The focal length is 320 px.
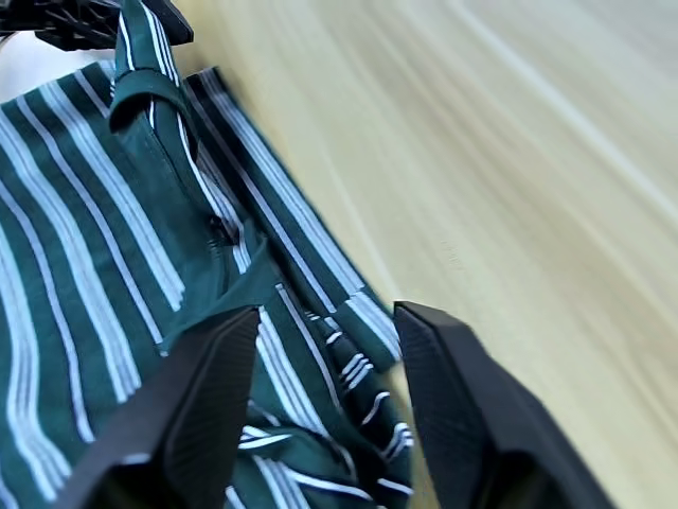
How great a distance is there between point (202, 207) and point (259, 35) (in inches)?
7.73

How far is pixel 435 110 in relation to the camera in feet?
0.817

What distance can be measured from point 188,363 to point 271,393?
10.2 centimetres

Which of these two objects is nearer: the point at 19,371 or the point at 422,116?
the point at 19,371

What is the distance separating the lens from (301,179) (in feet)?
0.733

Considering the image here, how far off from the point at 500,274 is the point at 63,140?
1.020 feet

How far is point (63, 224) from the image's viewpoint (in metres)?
0.203

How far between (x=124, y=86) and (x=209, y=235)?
0.098m

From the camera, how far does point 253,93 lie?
255mm

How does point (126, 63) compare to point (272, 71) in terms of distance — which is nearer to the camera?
point (126, 63)

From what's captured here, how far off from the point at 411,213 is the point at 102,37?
0.860 feet

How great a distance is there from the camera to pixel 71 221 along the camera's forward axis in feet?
0.671

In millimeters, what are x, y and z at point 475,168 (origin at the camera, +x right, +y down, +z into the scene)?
(97, -73, 227)

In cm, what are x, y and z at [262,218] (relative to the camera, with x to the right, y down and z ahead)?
(-4.9, -3.5, 20.9)

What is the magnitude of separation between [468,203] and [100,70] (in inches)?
11.76

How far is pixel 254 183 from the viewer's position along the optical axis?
0.221m

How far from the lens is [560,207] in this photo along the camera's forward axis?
215 mm

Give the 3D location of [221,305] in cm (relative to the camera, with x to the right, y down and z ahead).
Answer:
(-6.2, 1.8, 17.4)

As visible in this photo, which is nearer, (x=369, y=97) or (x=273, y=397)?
(x=273, y=397)

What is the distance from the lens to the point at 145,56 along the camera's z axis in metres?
0.195

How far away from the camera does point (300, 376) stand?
16.3 cm
